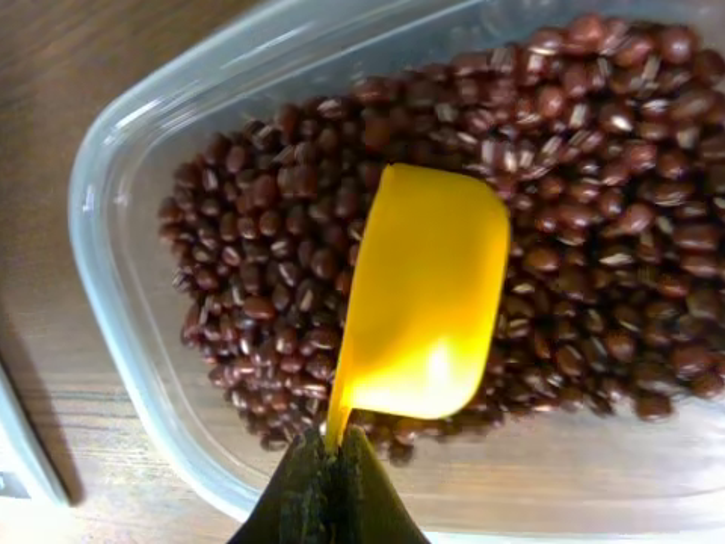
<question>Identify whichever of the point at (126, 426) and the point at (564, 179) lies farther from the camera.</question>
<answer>The point at (126, 426) is further.</answer>
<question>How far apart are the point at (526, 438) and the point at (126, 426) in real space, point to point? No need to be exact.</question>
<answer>My estimate is 21 cm.</answer>
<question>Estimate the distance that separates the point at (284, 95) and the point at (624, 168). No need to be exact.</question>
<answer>I get 11 cm.</answer>
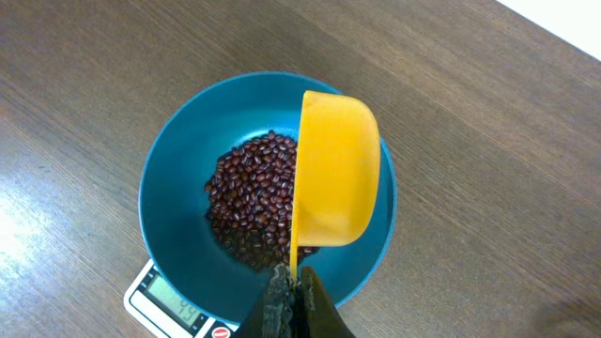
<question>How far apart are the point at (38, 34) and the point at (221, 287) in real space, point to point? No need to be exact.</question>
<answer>My estimate is 36 cm.</answer>
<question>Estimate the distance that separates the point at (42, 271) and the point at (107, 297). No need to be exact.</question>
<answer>I get 7 cm.</answer>
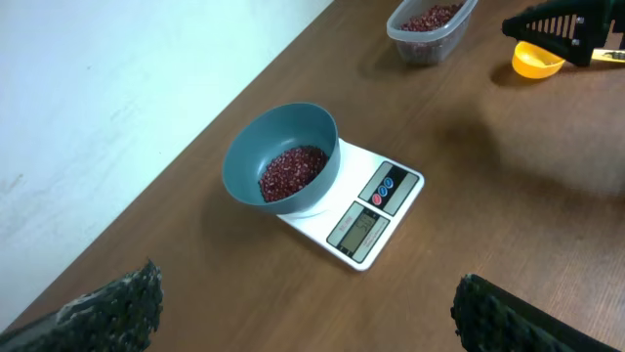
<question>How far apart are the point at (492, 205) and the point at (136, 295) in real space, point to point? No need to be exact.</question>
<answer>My estimate is 40 cm.</answer>
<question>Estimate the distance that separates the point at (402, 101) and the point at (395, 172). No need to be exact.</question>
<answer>I get 16 cm.</answer>
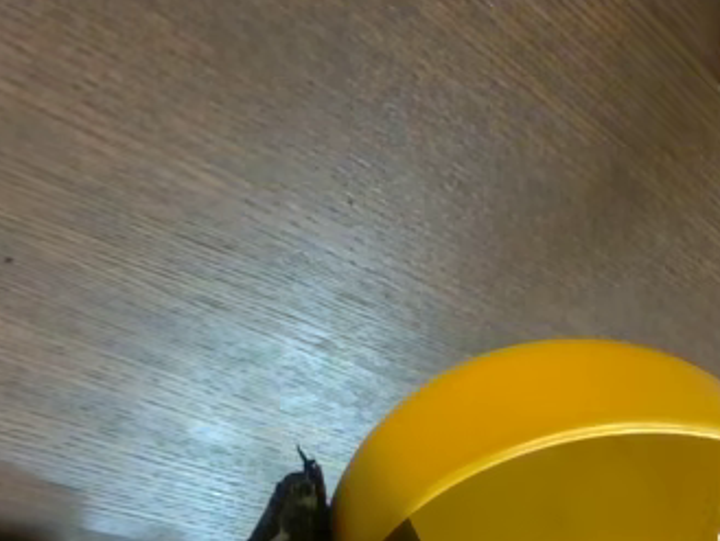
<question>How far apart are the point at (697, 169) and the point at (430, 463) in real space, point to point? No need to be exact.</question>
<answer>My estimate is 20 cm.</answer>
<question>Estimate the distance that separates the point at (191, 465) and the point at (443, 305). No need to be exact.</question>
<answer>I get 10 cm.</answer>
